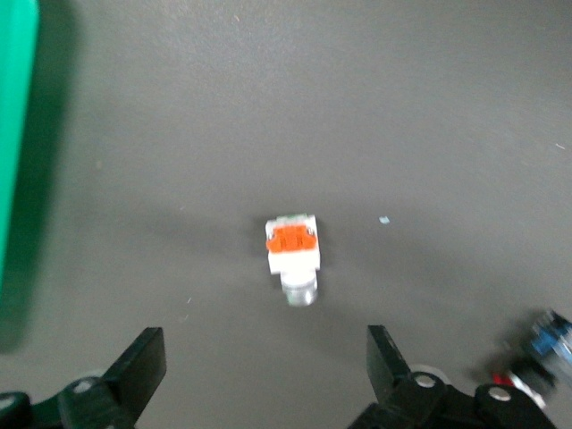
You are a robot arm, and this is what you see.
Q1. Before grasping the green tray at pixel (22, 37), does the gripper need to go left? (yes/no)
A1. Yes.

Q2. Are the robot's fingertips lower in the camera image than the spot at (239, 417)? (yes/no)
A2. No.

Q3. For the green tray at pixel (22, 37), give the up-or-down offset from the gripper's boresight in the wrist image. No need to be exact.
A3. 17 cm up.

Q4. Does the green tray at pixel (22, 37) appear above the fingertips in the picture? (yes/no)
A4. Yes.

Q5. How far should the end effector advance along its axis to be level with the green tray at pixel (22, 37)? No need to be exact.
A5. 7 cm.

